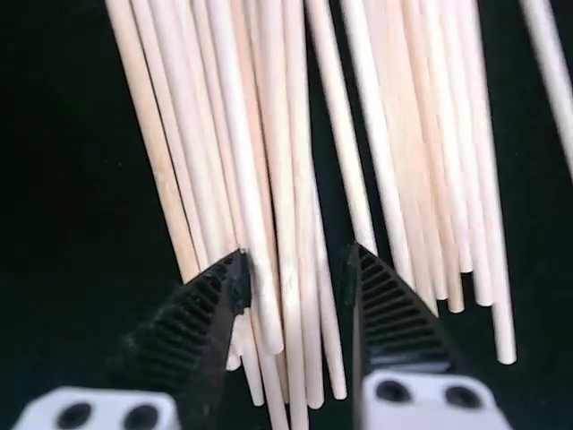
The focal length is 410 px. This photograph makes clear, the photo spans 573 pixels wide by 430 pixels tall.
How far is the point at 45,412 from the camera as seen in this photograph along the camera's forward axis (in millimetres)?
70

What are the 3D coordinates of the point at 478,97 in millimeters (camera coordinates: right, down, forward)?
(62, -35, 129)

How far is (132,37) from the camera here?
112mm

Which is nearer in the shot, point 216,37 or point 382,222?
point 216,37

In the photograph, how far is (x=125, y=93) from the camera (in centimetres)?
11.6

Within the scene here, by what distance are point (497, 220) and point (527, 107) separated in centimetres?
3.9

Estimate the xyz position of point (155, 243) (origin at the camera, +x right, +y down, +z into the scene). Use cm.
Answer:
(-3.9, 1.1, 12.7)

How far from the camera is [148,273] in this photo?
5.04 inches

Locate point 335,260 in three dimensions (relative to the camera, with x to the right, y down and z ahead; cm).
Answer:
(1.8, 1.7, 13.8)

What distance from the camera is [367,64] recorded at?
4.77 inches

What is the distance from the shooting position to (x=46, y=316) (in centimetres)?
12.5

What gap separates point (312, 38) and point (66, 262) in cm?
9.9

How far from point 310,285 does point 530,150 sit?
0.088 meters

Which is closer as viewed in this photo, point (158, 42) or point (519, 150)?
point (158, 42)

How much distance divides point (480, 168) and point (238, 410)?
121 millimetres

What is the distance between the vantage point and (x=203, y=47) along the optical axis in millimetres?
112

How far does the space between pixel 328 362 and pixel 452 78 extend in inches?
4.02

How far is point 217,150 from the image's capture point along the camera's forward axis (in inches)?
4.69

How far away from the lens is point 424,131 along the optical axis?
0.426ft

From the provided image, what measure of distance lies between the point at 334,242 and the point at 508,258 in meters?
0.066
